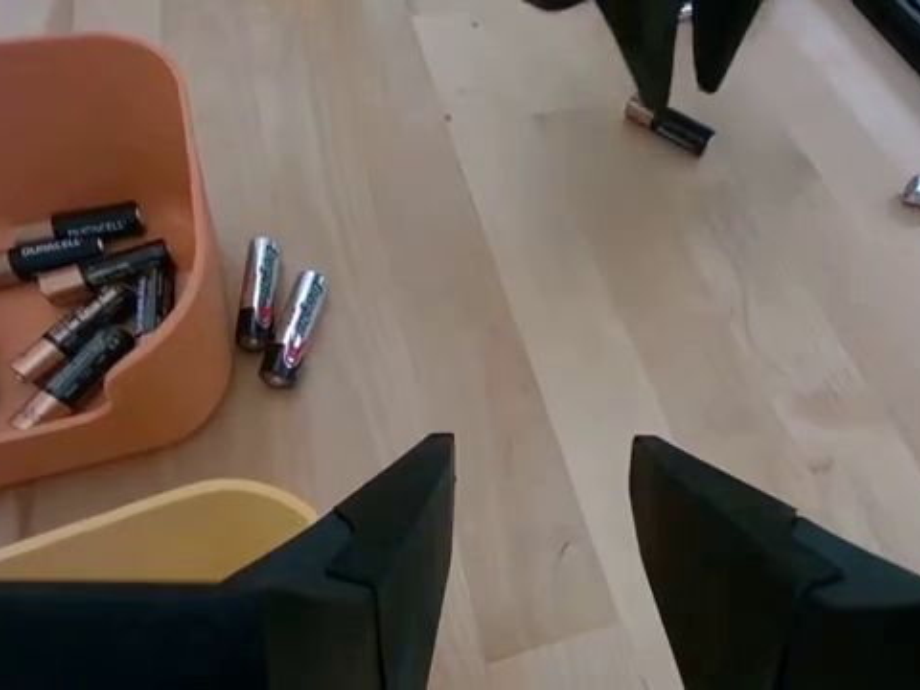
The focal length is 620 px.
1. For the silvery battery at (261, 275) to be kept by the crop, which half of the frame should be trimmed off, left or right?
Right.
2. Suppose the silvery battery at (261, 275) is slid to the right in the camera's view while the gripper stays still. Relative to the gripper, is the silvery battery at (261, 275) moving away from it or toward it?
Toward it.
